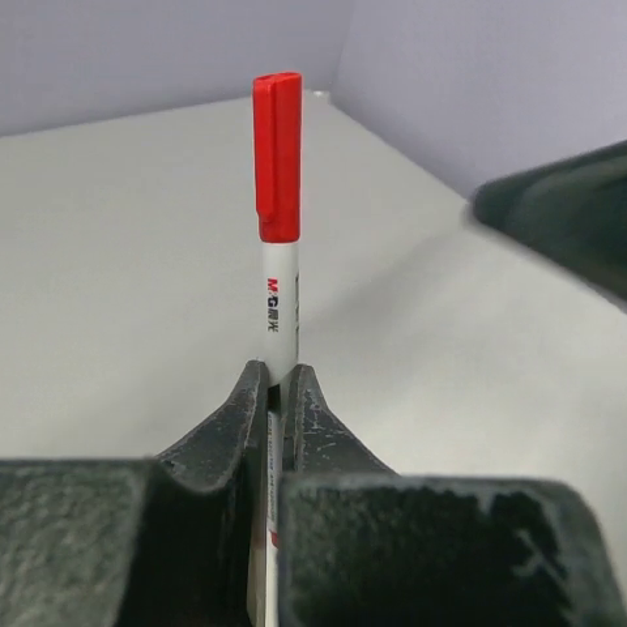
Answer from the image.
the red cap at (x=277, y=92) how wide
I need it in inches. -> roughly 0.4 inches
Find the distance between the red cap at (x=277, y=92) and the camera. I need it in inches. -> roughly 4.7 inches
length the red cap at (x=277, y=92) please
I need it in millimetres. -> roughly 40 millimetres
